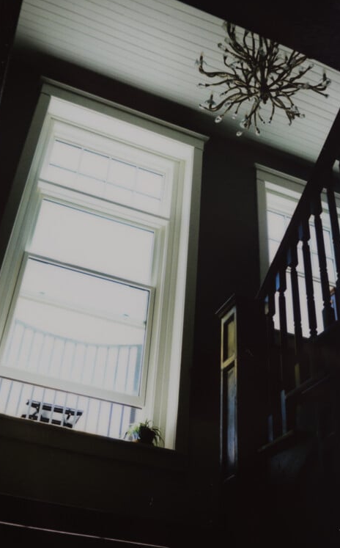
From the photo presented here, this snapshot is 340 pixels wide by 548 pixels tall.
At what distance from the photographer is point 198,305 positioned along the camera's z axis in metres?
4.56

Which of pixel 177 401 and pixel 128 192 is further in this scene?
pixel 128 192

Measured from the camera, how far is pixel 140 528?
2.51 m

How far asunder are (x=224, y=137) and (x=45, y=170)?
6.04 feet

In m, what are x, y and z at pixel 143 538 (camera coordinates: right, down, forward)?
(-0.11, 1.11, 2.49)

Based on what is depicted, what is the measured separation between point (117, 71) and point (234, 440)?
12.2 feet

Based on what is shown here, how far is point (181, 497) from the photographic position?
148 inches

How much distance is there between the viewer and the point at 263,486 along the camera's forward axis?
271 cm

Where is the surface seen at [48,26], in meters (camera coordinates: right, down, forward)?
(-1.03, -2.11, 5.05)

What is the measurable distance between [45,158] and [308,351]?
10.5 feet

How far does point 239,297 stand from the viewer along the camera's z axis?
3.31 meters

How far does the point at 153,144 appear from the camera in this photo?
5.41m

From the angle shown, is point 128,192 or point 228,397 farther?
point 128,192

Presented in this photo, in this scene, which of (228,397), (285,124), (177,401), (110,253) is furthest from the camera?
(285,124)

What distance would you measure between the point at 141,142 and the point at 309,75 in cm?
161

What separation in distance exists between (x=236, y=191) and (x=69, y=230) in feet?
5.30

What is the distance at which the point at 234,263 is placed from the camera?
4.96m

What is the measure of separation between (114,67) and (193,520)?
12.6 feet

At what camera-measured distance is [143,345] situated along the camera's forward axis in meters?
4.45

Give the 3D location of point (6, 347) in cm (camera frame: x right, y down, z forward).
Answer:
(-110, 49, 400)

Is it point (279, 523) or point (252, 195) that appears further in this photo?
point (252, 195)

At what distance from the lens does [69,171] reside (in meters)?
5.04

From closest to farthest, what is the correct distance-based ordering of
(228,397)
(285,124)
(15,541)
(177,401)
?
(15,541)
(228,397)
(177,401)
(285,124)
